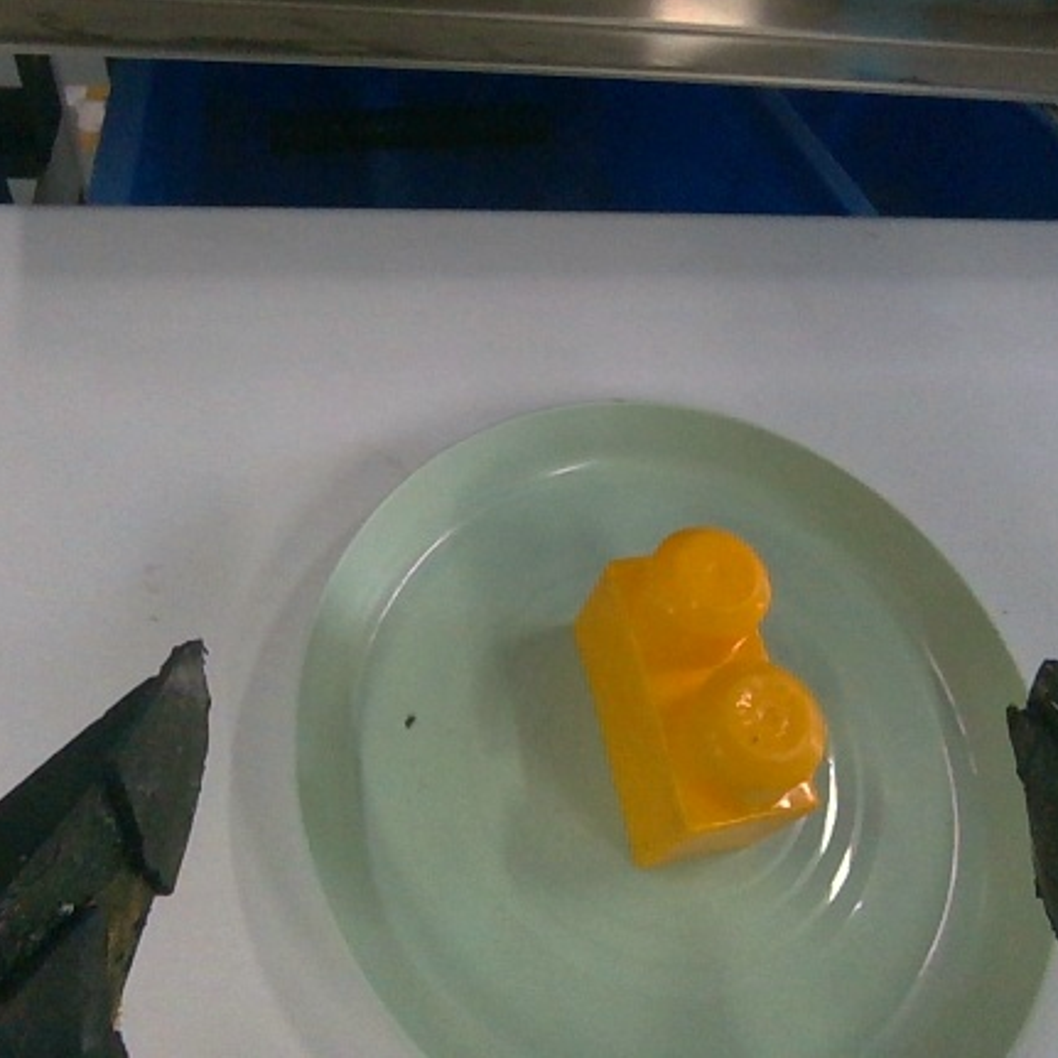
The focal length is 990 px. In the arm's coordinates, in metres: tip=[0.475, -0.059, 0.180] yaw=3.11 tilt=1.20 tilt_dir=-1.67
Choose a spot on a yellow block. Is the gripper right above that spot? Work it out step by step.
Yellow block: pixel (698, 703)
Where the gripper would land: (477, 992)
Error right in the picture ≈ 0.041 m
Error up in the picture ≈ 0.046 m
Picture right, in the arm's axes = (cos(yaw), sin(yaw)) = (cos(3.11), sin(3.11)) = (-1.000, 0.032)
Picture up, in the arm's axes = (-sin(yaw), cos(yaw)) = (-0.032, -1.000)
Move = error right × picture right + error up × picture up = 0.041 × (-1.000, 0.032) + 0.046 × (-0.032, -1.000) = (-0.042, -0.045) m
Goal = tip + move = (0.475, -0.059) + (-0.042, -0.045) = (0.433, -0.104) m
Length of the move = √((-0.042)² + (-0.045)²) = 0.062 m
Lined up (within 0.02 m)? 0.062 ≥ 0.02, so no
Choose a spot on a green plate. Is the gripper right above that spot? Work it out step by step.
Green plate: pixel (447, 862)
Where the gripper would land: (477, 992)
Error right in the picture ≈ -0.007 m
Error up in the picture ≈ 0.026 m
Picture right, in the arm's axes = (cos(yaw), sin(yaw)) = (cos(3.11), sin(3.11)) = (-1.000, 0.032)
Picture up, in the arm's axes = (-sin(yaw), cos(yaw)) = (-0.032, -1.000)
Move = error right × picture right + error up × picture up = -0.007 × (-1.000, 0.032) + 0.026 × (-0.032, -1.000) = (0.006, -0.026) m
Goal = tip + move = (0.475, -0.059) + (0.006, -0.026) = (0.481, -0.085) m
Length of the move = √(0.006² + (-0.026)²) = 0.027 m
Lined up (within 0.02 m)? 0.027 ≥ 0.02, so no
